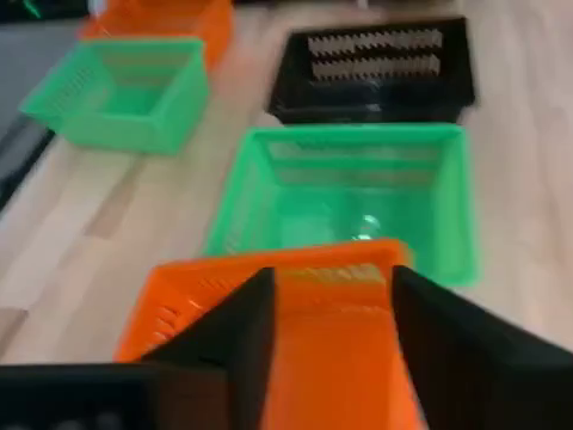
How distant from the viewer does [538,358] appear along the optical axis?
0.185 ft

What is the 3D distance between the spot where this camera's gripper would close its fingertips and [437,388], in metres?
0.040

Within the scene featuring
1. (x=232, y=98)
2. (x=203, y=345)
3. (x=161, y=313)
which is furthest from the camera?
(x=232, y=98)

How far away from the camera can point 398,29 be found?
0.331 m

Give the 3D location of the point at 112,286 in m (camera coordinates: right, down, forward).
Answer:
(-0.134, 0.055, 0.302)

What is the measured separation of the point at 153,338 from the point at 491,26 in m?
0.415

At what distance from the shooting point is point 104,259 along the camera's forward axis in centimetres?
31.7

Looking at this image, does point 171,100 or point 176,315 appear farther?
point 171,100

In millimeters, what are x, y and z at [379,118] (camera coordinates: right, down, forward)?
(68, -71, 282)

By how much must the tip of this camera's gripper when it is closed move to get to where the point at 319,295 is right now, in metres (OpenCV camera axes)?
(0.005, 0.029, 0.119)

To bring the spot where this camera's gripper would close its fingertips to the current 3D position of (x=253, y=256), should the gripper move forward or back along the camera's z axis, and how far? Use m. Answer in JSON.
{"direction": "forward", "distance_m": 0.105}

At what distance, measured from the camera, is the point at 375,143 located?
26.7 centimetres

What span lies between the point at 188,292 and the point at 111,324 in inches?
3.62

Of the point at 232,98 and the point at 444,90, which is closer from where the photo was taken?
the point at 444,90

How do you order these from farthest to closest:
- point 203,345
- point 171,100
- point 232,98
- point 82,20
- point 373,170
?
point 82,20 → point 232,98 → point 171,100 → point 373,170 → point 203,345

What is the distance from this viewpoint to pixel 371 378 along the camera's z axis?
22.0 cm

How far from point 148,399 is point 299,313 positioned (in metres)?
0.216

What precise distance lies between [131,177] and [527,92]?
36.1 centimetres

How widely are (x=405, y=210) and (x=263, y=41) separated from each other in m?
0.283

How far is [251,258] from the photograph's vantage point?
8.36 inches

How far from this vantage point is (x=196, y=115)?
0.389 m

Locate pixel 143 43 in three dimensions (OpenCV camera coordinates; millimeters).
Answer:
(-144, -173, 393)

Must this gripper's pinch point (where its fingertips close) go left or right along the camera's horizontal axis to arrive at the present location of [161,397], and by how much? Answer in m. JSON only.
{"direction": "left", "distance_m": 0.027}

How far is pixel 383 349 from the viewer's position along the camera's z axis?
0.737 ft

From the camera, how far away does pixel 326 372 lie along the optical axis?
0.227m

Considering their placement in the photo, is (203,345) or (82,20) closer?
(203,345)

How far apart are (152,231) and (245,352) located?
0.914 ft
